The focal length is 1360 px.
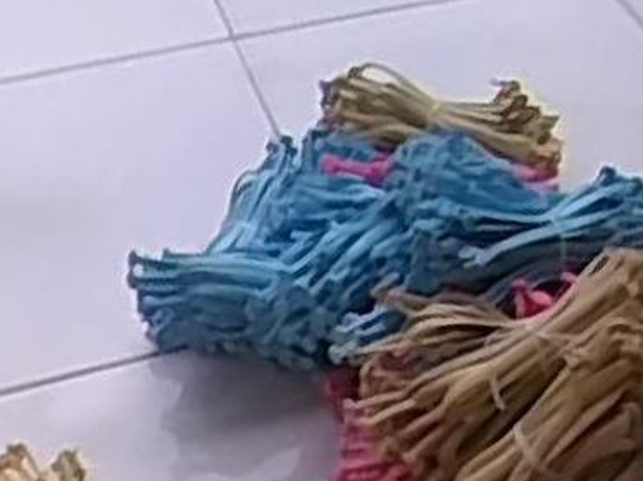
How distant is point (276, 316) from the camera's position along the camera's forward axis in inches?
35.65

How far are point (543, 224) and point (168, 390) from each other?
1.115 ft

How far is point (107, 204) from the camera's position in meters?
1.574

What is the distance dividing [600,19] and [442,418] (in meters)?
0.635

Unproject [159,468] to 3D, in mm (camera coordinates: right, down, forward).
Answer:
(-126, 178, 1083)

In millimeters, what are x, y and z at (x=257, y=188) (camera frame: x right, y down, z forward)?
(-49, -40, 1074)

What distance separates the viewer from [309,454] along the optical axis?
105.0 centimetres

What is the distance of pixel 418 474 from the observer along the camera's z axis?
791mm

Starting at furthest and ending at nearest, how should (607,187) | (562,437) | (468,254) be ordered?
(607,187)
(468,254)
(562,437)

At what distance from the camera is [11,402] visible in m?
1.047

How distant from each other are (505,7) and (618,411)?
0.637 m

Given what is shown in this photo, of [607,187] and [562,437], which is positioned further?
[607,187]

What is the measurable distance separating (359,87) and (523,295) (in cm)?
36.1

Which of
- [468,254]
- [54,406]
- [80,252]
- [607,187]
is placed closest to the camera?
[468,254]

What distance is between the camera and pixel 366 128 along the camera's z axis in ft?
3.751

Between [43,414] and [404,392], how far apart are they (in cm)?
36.1

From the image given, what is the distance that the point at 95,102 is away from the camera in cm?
139.0

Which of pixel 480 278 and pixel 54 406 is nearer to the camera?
pixel 480 278

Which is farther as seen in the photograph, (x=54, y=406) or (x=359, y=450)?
(x=54, y=406)

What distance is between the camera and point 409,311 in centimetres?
81.8

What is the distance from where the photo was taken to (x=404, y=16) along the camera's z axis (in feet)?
4.228

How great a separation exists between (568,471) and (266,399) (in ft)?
1.038

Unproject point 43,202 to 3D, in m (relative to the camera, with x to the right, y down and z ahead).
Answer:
(-0.309, -0.043, 1.560)
